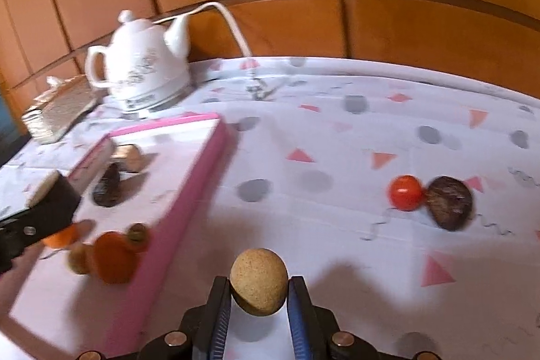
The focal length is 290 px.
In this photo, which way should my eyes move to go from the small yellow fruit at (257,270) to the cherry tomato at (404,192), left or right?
right
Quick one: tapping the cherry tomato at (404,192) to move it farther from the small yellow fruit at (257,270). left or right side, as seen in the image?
left
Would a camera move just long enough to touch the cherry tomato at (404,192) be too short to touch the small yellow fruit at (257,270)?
no
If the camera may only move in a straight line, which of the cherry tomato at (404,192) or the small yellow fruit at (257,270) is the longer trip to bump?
the cherry tomato
